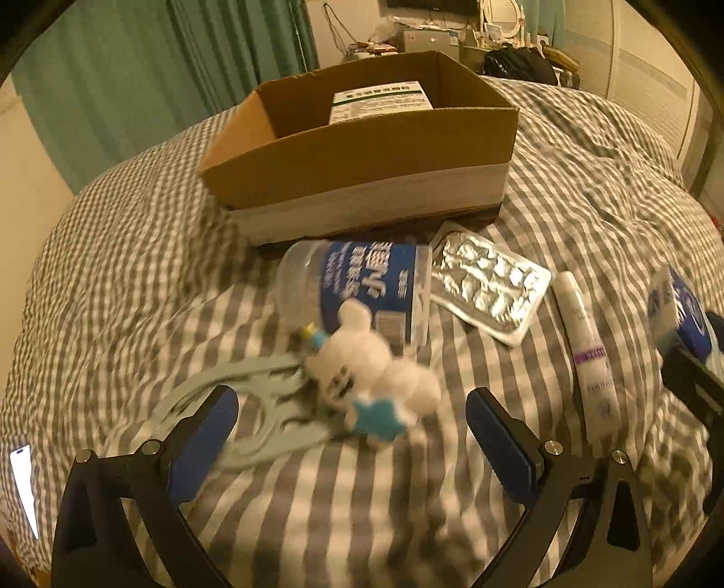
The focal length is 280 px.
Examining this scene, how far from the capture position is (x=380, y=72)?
0.227m

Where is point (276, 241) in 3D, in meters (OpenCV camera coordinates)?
(-0.062, -0.056, 0.219)

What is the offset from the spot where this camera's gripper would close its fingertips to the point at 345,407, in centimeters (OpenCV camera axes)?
(-0.3, 1.3, 0.1)

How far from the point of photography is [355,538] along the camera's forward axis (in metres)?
0.088

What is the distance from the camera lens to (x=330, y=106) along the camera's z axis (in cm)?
26.4

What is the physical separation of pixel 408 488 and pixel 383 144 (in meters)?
0.190

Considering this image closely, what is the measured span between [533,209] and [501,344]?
0.435 ft

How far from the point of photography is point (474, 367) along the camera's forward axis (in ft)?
0.517

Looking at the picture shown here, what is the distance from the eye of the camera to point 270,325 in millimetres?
190

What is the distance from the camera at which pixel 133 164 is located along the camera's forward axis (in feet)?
1.495

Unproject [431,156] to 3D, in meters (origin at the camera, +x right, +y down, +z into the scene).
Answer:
(0.051, -0.097, 0.152)

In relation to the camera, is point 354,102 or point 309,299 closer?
point 309,299

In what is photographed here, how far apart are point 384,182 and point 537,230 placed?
134 mm

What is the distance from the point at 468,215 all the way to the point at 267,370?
0.628 feet

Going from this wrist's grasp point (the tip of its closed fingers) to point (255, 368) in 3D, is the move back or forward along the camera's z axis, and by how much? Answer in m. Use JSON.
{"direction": "forward", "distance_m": 0.035}

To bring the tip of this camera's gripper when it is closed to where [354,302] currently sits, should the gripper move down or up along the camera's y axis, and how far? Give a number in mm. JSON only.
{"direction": "up", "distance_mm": 38}

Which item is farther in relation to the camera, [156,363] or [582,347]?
[156,363]

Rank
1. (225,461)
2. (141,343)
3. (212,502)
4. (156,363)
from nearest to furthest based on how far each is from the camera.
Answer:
(212,502) < (225,461) < (156,363) < (141,343)

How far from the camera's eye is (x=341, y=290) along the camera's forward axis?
5.78 inches

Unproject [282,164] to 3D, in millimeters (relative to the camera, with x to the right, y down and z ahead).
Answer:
(-44, -90, 153)

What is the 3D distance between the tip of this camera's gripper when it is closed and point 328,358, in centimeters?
1.6

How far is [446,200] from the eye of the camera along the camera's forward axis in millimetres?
187

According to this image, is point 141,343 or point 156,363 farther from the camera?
point 141,343

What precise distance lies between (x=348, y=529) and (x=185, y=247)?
32.1cm

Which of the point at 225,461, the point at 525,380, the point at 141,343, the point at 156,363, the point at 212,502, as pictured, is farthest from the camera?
the point at 141,343

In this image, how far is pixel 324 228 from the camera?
206 millimetres

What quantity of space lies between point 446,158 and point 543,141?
0.275 meters
